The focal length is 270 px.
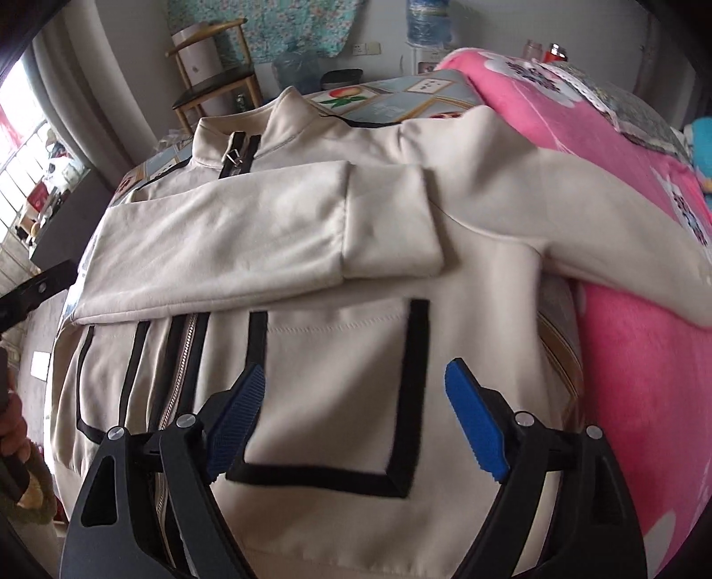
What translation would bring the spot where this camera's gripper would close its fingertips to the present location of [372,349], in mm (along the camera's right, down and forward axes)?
(10, -4, 39)

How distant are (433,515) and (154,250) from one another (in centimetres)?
34.0

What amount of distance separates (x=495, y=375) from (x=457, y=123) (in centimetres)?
24.5

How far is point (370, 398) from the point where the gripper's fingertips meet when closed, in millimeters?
37

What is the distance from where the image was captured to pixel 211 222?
24.1cm

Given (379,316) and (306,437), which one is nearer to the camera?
(306,437)

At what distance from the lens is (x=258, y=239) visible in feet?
0.715

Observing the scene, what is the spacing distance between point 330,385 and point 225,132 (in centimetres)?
36.7

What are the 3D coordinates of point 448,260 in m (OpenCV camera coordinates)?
(0.066, -0.025, 0.185)

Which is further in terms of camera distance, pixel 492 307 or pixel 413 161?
pixel 413 161

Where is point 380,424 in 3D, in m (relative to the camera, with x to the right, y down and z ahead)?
(0.016, 0.075, 0.149)

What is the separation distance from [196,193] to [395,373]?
11.36 inches

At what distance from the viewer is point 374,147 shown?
27.8 cm

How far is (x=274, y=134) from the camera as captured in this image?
0.997 ft

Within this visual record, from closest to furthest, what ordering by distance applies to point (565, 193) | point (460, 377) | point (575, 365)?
point (460, 377) → point (575, 365) → point (565, 193)

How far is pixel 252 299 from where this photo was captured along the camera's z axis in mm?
190

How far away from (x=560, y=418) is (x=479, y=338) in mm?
74

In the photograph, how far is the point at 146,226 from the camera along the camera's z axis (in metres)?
0.273

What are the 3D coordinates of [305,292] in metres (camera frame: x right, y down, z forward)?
(-0.035, -0.002, 0.195)

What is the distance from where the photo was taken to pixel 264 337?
0.184 metres

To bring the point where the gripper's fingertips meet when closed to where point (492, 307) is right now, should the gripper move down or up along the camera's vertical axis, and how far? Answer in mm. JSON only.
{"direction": "up", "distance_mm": 30}

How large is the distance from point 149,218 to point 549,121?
552 millimetres

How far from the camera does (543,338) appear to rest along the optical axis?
0.452 ft

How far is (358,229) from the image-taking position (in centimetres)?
19.7

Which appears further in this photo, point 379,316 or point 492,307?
point 379,316

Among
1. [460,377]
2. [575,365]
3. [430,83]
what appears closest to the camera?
[460,377]

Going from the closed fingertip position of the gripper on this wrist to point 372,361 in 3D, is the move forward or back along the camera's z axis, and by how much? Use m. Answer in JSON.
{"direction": "forward", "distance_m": 0.036}
